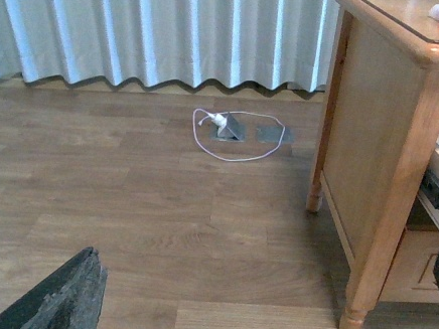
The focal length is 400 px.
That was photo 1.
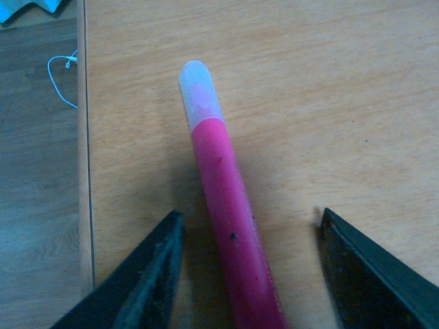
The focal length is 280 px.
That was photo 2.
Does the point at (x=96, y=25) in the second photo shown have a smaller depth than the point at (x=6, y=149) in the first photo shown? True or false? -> true
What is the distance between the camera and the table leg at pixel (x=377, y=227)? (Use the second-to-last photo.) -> roughly 513 millimeters
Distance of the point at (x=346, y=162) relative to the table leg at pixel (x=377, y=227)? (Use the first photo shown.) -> roughly 178 millimeters
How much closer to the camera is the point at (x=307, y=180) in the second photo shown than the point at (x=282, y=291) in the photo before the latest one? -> 618 millimeters
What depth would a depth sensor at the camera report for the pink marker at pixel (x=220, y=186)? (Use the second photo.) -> roughly 100 millimeters
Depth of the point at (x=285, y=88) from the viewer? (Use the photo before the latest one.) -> roughly 1442 millimeters
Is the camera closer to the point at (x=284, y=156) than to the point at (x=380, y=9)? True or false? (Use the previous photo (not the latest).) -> false
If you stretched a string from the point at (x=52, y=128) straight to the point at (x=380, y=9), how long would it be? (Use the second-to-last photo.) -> roughly 964 millimeters
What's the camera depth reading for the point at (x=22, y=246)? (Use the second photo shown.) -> roughly 630 millimeters
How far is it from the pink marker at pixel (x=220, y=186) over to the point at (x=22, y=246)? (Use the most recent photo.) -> roughly 717 millimeters
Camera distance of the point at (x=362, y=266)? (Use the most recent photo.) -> roughly 72 millimeters
